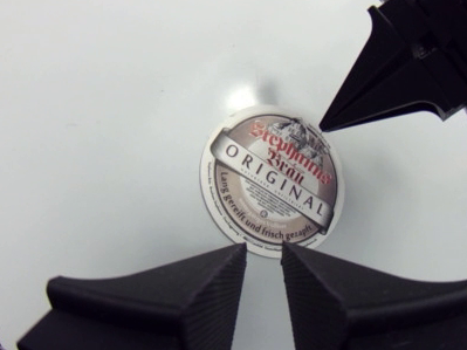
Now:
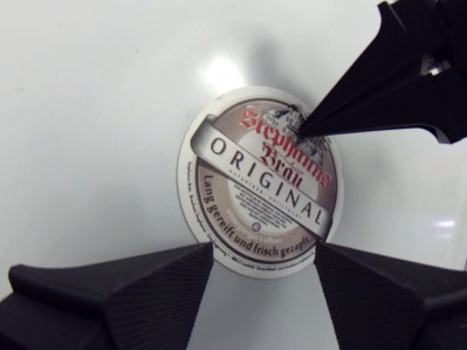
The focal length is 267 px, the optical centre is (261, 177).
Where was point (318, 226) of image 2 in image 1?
[320, 217]
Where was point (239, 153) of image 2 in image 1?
[249, 156]
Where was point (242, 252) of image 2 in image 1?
[252, 233]
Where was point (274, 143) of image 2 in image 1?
[278, 148]
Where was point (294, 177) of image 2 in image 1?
[296, 175]
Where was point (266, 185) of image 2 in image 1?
[271, 181]
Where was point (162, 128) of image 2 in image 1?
[188, 138]
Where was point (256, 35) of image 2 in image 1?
[261, 64]
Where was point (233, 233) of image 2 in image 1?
[244, 217]
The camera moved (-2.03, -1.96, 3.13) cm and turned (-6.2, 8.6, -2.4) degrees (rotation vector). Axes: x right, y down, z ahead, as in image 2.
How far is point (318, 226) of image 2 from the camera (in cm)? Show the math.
Match in image 1: (320, 217)
Lens distortion: small
Corrected for the turn = (320, 217) rotated by (6.2, -8.6, 2.4) degrees = (278, 189)
Shift in x = 278 - 318 = -40 px
Pixels from centre = 278 - 261 = 17 px
Depth = (focal length * move right - pixels from centre * move ahead) / shift = (267 * (-2.03) - 17 * 3.13) / (-40) = (-542.01 - 53.21) / (-40) = -595.22 / (-40) = 14.9 cm
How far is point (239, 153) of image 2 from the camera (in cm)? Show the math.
Match in image 1: (249, 156)
Lens distortion: small
Corrected for the turn = (249, 156) rotated by (6.2, -8.6, 2.4) degrees = (209, 124)
Shift in x = 209 - 239 = -30 px
Pixels from centre = 209 - 261 = -52 px
Depth = (focal length * move right - pixels from centre * move ahead) / shift = (267 * (-2.03) - (-52) * 3.13) / (-30) = (-542.01 - (-162.76)) / (-30) = -379.25 / (-30) = 12.6 cm
